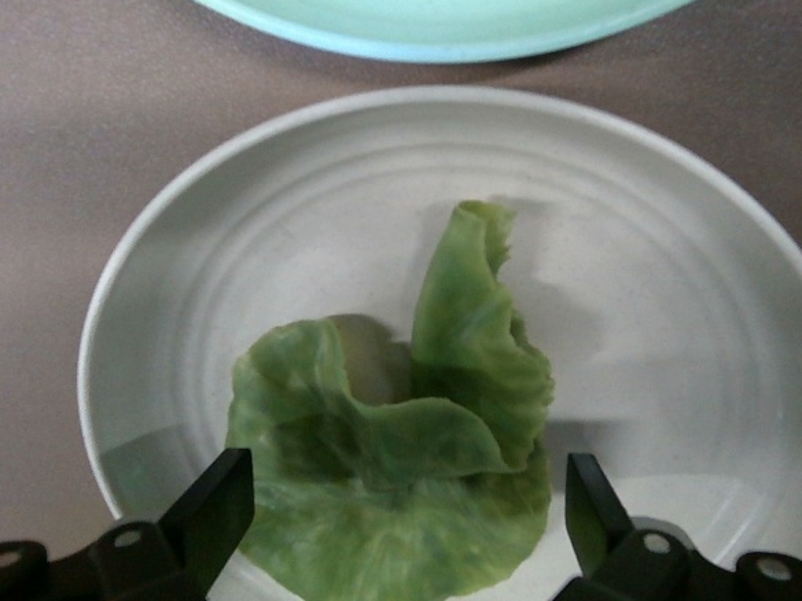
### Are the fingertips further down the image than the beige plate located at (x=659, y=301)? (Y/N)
Y.

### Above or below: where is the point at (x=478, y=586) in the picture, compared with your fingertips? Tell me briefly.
In the picture, the point at (x=478, y=586) is below the fingertips.

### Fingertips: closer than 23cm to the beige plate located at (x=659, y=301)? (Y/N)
Y

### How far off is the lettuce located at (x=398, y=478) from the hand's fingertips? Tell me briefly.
The lettuce located at (x=398, y=478) lies roughly 2.0cm from the fingertips.

